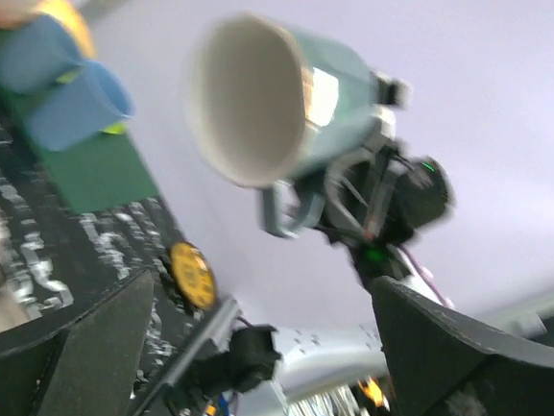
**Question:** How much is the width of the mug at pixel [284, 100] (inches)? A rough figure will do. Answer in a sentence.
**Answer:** It's about 4 inches across.

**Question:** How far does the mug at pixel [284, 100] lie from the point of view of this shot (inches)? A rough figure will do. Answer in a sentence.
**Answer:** It's about 8 inches away.

